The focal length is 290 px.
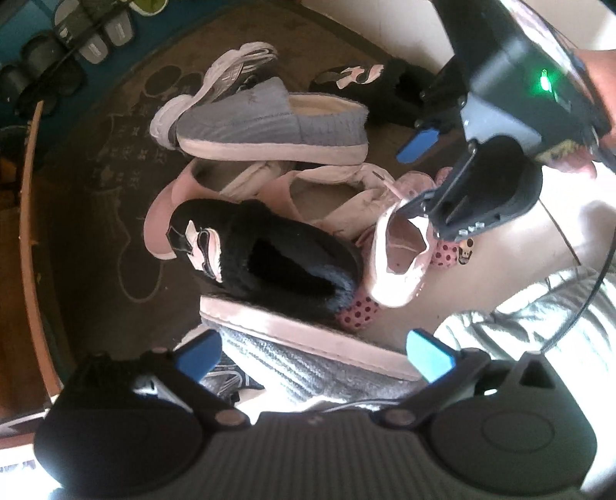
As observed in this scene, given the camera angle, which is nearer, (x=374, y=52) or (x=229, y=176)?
(x=229, y=176)

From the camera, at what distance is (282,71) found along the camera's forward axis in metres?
0.447

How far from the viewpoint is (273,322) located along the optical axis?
24.7cm

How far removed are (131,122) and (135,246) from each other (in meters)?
0.320

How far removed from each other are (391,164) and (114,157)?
56.9cm

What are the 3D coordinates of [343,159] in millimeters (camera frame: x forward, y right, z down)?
(330, 35, -129)

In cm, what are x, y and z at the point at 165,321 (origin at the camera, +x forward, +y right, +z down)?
(39.1, -22.8, 8.5)

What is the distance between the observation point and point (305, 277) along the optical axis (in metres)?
0.264

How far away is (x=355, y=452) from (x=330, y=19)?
0.716m

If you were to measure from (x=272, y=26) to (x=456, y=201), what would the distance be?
25.15 inches

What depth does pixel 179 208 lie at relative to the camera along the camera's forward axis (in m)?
0.292

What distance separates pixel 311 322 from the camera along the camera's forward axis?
26.3cm

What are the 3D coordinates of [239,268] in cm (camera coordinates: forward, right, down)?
(22.5, -6.1, 0.2)

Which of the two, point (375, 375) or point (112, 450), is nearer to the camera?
point (112, 450)

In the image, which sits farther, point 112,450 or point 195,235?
point 195,235

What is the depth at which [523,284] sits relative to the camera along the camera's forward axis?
0.320 metres

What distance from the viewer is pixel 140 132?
0.481 meters

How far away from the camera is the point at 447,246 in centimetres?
31.4

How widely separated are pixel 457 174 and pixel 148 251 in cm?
45.2

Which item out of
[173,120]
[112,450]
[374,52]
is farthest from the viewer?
[374,52]

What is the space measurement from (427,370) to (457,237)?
0.089 metres

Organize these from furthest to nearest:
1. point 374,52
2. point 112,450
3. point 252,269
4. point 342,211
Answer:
1. point 374,52
2. point 342,211
3. point 252,269
4. point 112,450

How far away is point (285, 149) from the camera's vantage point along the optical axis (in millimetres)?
310
